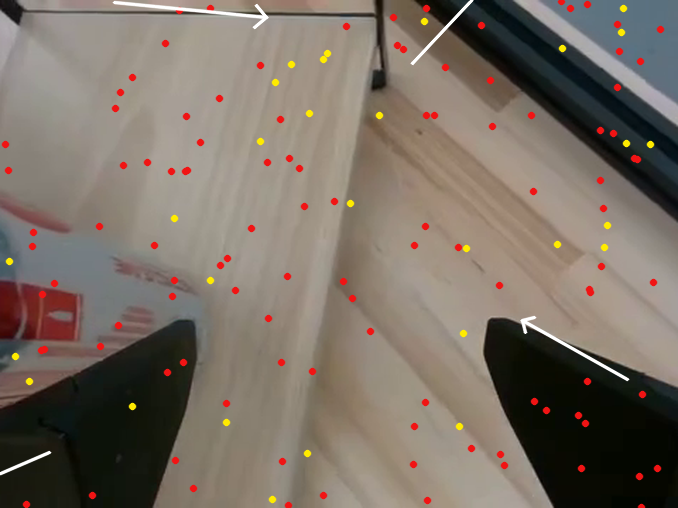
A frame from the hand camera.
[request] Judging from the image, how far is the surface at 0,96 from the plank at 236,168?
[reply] 14.6 cm
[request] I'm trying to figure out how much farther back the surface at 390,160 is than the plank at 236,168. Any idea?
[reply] 3.7 cm
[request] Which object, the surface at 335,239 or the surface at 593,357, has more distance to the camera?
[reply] the surface at 335,239
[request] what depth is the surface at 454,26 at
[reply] 24.2 cm
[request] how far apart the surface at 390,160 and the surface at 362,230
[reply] 3.9 cm
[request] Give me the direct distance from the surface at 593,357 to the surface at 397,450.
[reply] 14.1 cm
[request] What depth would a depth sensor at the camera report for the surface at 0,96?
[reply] 22.9 cm
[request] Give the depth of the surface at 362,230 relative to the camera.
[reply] 23.0 cm
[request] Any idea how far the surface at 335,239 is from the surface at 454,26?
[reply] 14.0 cm
